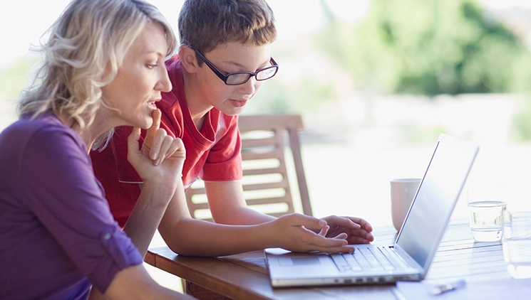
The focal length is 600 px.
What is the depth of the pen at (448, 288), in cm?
103.7
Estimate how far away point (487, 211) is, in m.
1.46
